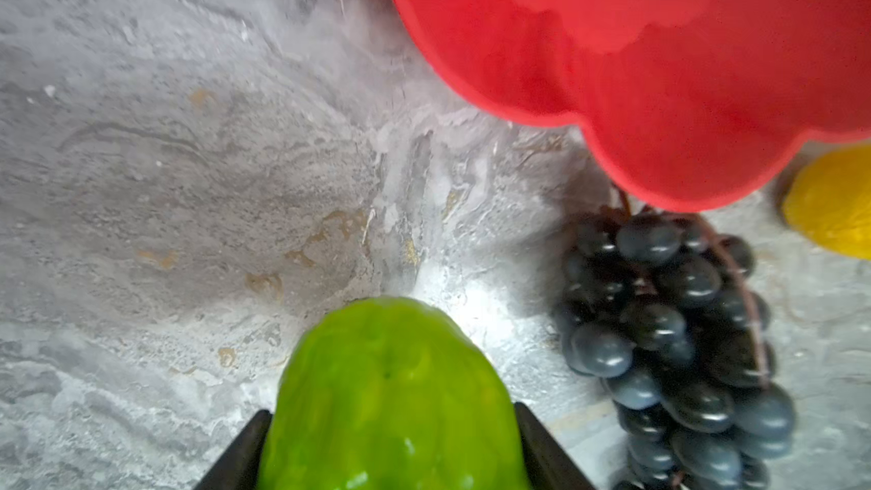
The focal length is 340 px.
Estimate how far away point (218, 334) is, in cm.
14.5
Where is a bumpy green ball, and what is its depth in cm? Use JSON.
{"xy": [393, 442], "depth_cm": 6.4}
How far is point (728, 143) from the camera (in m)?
0.12
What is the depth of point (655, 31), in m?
0.15
